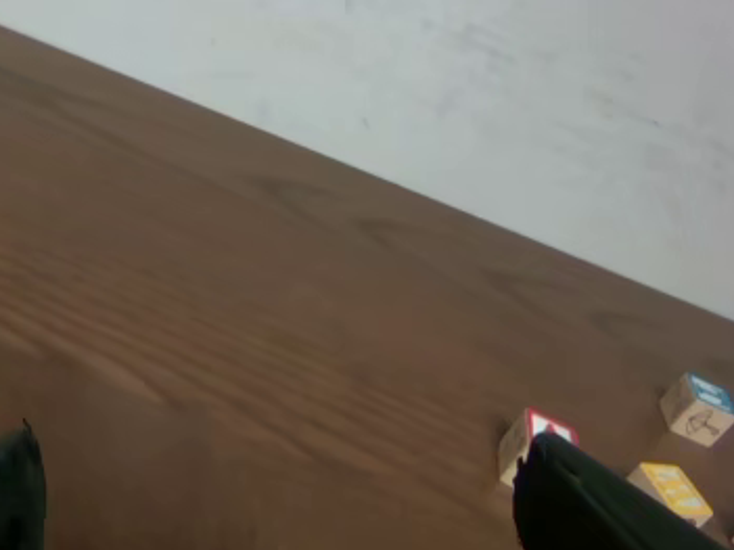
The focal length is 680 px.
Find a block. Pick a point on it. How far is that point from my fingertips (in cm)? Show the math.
Where the fingertips would meet: pixel (276, 468), depth ≈ 9.5 cm
Block: pixel (699, 410), depth ≈ 43.5 cm
Ahead = object depth - fingertip depth = 43.5 - 9.5 = 34.0 cm
Right of the fingertips ≈ 27.0 cm
Down from the fingertips ≈ 8.5 cm
Straight-line distance = √(ahead² + right² + down²) = √(34.0² + 27.0² + 8.5²) = 44.2 cm
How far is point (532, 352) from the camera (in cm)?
46.6
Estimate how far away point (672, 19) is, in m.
0.524
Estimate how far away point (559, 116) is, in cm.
57.0
